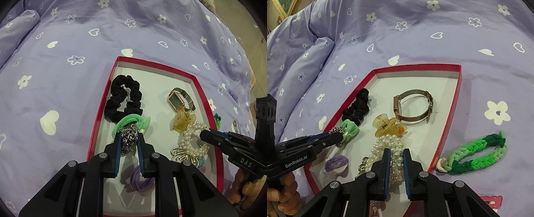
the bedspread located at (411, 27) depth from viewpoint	33.5 centimeters
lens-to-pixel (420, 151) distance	13.7 centimeters
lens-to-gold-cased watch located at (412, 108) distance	19.0 centimeters
